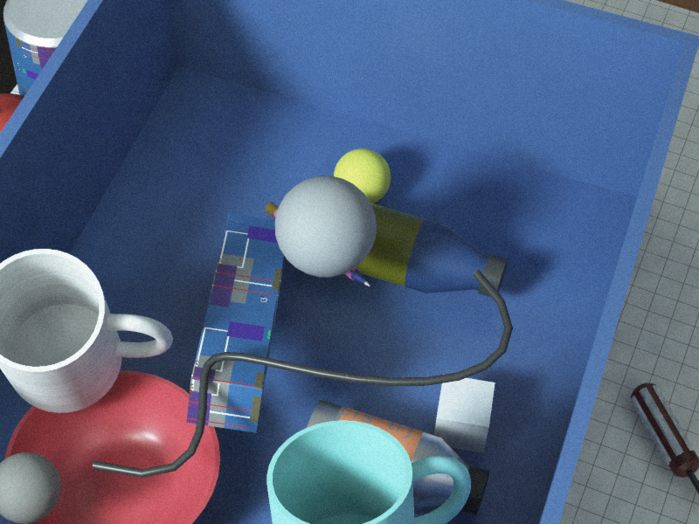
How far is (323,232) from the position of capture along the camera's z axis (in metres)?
0.94

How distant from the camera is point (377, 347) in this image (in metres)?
1.04

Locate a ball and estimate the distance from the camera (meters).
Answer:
(28, 487), 0.878 meters

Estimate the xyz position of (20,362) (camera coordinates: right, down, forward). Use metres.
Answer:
(-0.214, 0.066, 0.960)

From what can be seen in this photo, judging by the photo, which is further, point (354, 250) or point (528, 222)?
point (528, 222)

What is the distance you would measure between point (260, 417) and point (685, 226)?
1.186ft

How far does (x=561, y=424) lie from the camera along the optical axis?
1013mm

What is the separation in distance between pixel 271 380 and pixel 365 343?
0.240 ft

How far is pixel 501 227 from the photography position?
3.650 ft

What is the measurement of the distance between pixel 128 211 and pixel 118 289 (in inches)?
2.81

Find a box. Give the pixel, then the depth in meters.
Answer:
(239, 323), 0.942 meters

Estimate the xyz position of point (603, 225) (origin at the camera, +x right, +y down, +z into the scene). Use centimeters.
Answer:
(19.2, -2.7, 111.7)

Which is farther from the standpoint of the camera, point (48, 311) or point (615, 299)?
point (48, 311)

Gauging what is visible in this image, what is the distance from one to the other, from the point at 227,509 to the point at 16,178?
25.5cm

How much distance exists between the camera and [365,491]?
0.87 metres

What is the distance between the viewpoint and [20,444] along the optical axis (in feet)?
3.10

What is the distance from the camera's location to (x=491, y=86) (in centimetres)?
109.6

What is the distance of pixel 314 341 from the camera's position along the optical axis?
104.6 cm

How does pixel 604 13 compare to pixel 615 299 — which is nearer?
pixel 615 299
